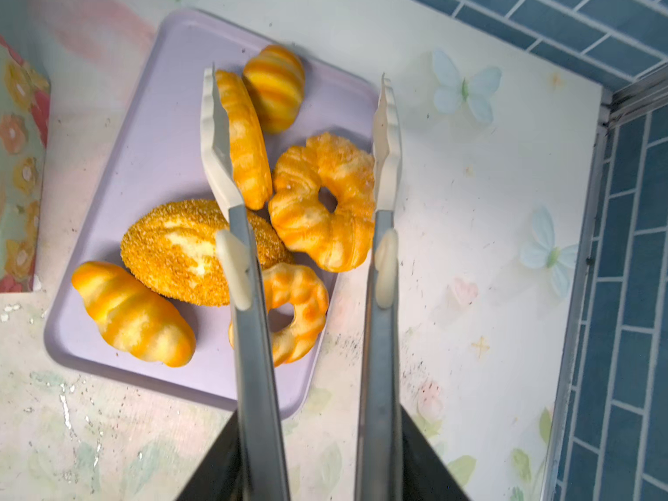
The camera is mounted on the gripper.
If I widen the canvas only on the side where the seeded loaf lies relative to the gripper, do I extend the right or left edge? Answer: Left.
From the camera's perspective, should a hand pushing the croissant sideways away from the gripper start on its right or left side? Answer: Right.
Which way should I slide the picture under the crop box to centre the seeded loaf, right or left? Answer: Right.
